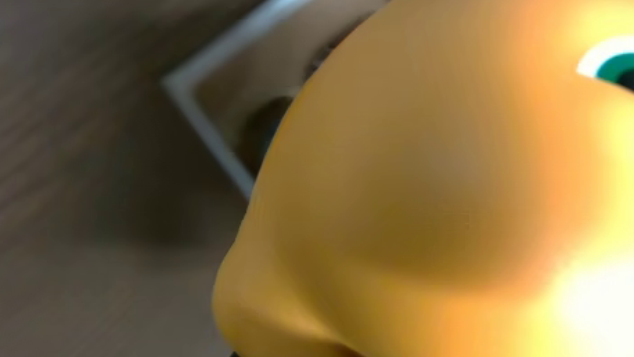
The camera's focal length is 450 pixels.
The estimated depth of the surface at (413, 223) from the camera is 6.3 centimeters.
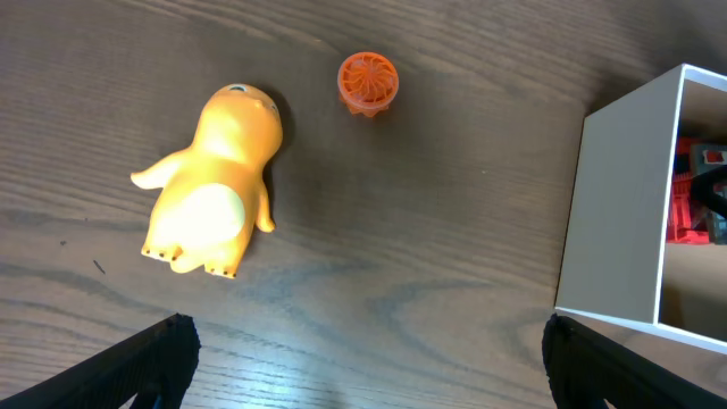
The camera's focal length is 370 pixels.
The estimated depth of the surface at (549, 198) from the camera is 33.9 centimeters.
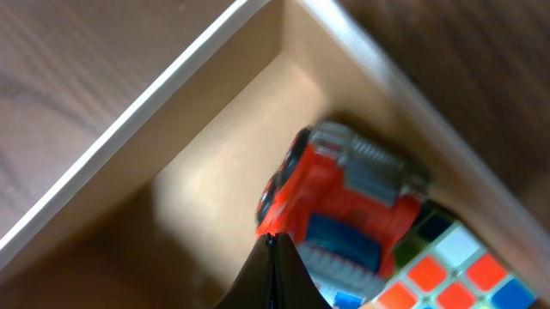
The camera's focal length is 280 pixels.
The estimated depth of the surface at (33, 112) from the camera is 18.7 centimeters.
